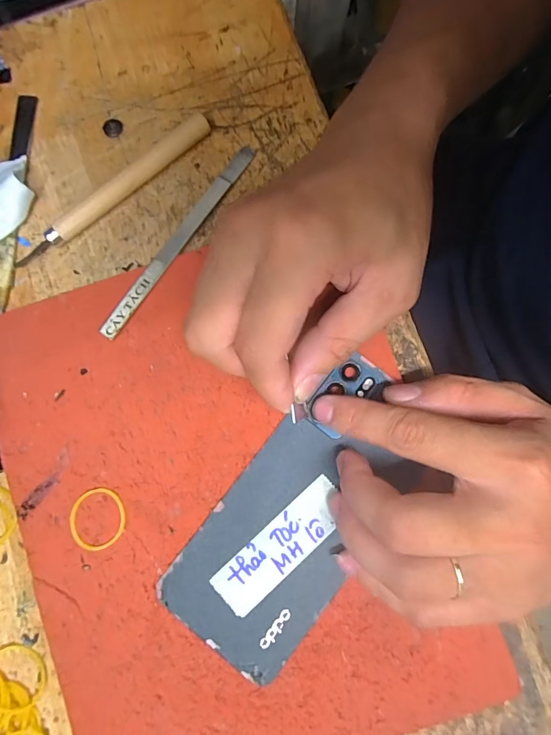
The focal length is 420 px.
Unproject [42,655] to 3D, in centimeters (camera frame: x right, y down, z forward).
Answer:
(-11.2, 13.8, 20.0)

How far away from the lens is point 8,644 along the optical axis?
0.20 meters

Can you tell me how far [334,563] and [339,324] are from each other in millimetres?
115

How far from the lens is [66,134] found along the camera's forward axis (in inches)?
9.27

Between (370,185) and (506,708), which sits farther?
(506,708)

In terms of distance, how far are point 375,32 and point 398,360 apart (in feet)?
1.35

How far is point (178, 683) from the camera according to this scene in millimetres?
195

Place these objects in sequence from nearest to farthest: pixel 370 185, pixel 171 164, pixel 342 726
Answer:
pixel 370 185
pixel 342 726
pixel 171 164

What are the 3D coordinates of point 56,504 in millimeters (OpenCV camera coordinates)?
(-107, 67, 204)

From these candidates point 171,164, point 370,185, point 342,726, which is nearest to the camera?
point 370,185

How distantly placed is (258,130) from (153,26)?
0.09 meters

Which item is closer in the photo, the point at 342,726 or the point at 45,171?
the point at 342,726

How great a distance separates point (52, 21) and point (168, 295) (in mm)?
180

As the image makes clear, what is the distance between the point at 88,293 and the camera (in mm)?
219

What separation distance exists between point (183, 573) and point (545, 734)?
0.18 m

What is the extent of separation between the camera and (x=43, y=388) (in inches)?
8.36

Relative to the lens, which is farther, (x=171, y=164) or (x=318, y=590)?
(x=171, y=164)

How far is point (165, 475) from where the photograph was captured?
8.19 inches

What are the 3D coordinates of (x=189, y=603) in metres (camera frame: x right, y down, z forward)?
(-0.041, 0.113, 0.199)

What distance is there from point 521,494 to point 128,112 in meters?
0.28

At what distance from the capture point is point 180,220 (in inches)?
9.06

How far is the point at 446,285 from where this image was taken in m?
0.38

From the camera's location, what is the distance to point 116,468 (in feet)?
0.68
